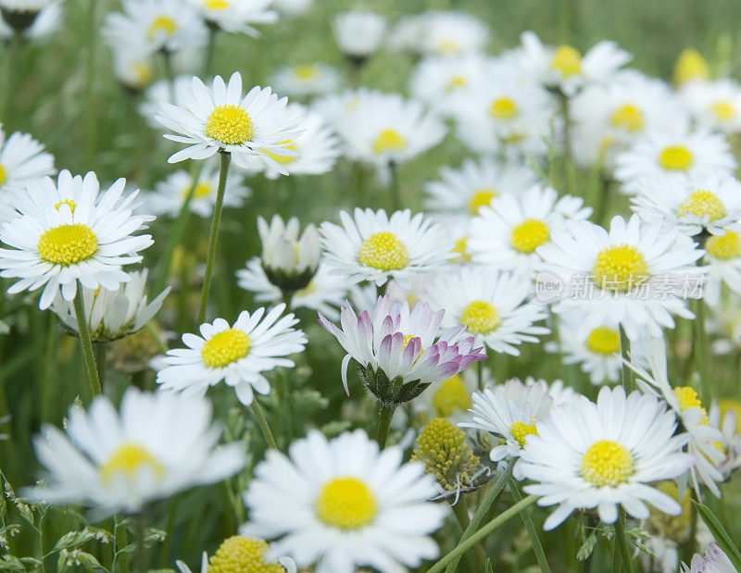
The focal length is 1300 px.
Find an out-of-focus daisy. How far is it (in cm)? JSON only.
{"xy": [132, 452], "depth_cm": 15.1}
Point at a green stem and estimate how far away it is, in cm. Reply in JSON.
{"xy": [214, 233], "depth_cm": 21.8}
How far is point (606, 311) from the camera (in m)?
0.201
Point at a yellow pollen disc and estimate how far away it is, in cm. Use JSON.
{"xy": [345, 504], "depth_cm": 16.0}
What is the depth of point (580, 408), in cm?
18.9
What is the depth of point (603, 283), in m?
0.205
